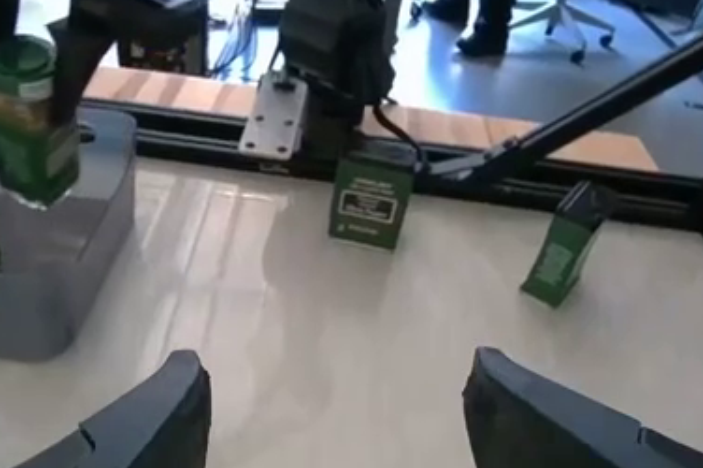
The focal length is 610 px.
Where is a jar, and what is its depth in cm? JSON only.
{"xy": [28, 113], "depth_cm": 35.5}
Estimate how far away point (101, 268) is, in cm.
42.9
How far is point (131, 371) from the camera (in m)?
0.387
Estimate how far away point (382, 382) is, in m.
0.397
